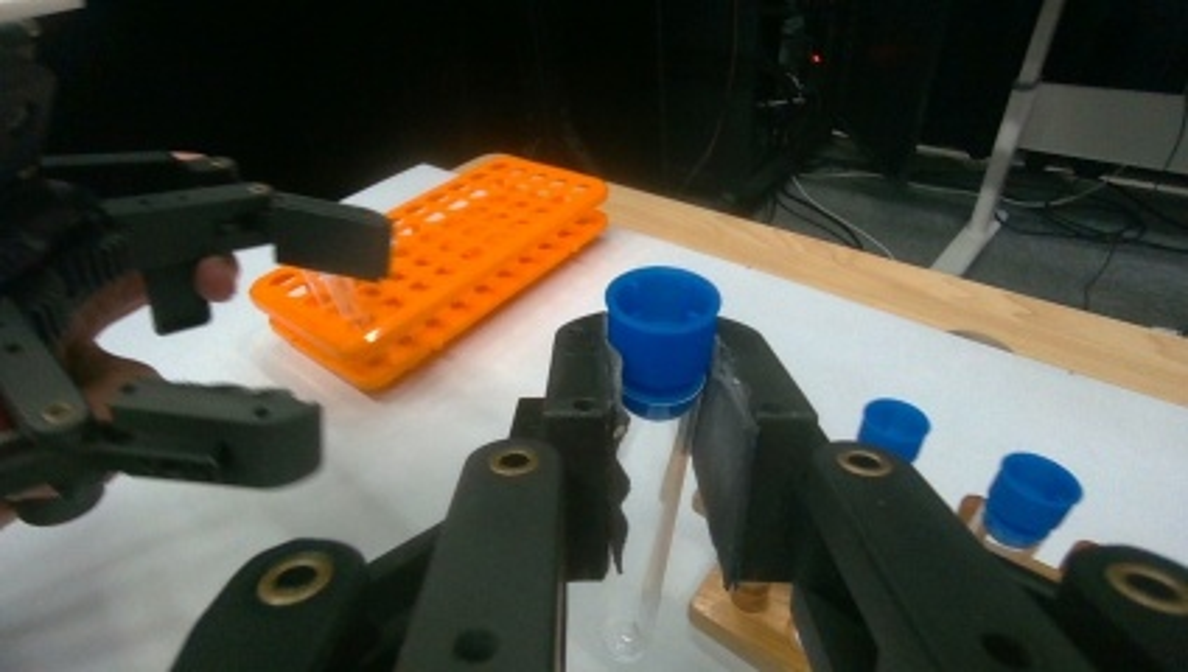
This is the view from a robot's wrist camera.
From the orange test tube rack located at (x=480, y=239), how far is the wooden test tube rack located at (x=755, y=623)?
0.293 m
